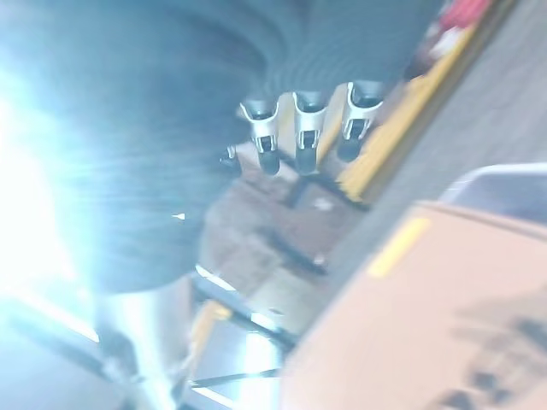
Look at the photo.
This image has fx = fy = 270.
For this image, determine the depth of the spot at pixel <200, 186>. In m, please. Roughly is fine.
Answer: Approx. 0.09m.
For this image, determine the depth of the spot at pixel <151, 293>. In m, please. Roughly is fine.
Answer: Approx. 0.15m.
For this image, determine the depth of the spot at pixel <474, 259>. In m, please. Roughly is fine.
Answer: Approx. 0.29m.
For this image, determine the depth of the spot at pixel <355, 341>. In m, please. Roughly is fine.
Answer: Approx. 0.37m.
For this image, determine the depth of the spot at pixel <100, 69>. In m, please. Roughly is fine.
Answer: Approx. 0.06m.
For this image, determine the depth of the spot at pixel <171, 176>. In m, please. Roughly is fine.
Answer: Approx. 0.08m.
